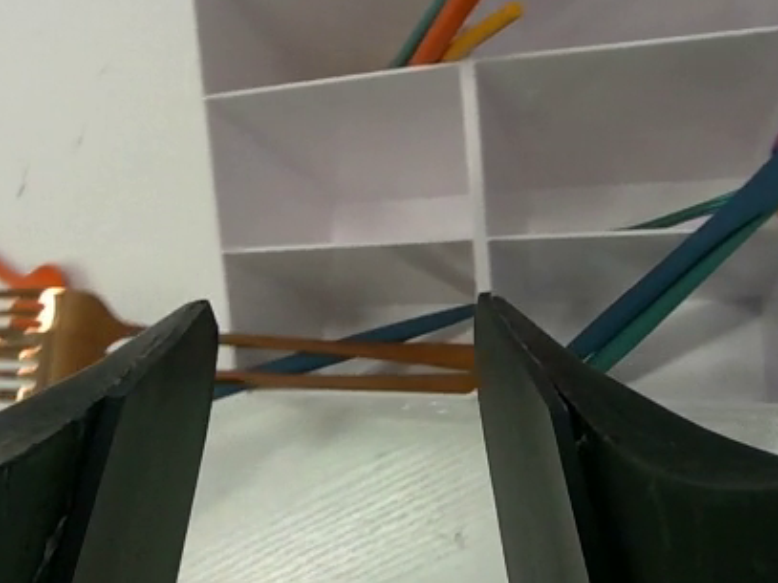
<question>How far forward until the jaws are level with the white divided tray seen at column 387, row 194? Measure in metres.</question>
<answer>0.146 m.</answer>
<question>Which way should the end effector shift to line up with the white divided tray seen at column 387, row 194, left or right?</question>
<answer>Right.</answer>
